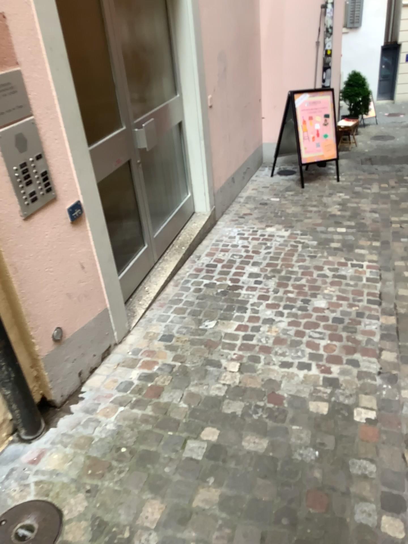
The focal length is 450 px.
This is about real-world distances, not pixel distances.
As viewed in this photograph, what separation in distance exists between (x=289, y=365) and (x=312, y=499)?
851 millimetres

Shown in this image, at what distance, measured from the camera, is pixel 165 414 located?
215 cm

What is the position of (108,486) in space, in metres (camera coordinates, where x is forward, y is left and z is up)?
(1.77, 0.37, -0.87)

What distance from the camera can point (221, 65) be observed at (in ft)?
14.6

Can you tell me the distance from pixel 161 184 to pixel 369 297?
1.85 metres

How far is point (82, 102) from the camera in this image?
2236 mm

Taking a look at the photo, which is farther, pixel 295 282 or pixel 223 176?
pixel 223 176

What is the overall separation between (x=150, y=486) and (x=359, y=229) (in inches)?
129

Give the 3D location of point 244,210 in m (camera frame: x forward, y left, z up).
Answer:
(4.88, -0.45, 0.60)

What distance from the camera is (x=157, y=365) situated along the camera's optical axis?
254 cm

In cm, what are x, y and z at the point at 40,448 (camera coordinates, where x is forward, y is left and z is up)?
(196, 71, -79)

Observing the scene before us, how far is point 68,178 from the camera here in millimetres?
2145

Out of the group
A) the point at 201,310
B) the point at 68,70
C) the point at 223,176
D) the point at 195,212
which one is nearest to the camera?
the point at 68,70

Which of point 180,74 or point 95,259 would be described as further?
point 180,74

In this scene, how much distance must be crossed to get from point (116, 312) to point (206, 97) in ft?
7.68

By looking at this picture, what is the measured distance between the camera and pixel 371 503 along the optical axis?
1.67 meters

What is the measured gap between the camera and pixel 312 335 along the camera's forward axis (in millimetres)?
2732

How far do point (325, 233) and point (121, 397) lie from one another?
269 cm

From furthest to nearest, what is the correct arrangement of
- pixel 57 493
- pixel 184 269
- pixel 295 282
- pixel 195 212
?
pixel 195 212, pixel 184 269, pixel 295 282, pixel 57 493

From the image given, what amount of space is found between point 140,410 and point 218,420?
390 millimetres

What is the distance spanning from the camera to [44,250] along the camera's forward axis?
201 centimetres

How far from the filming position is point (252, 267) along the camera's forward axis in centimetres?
365

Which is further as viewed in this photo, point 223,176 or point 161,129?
point 223,176
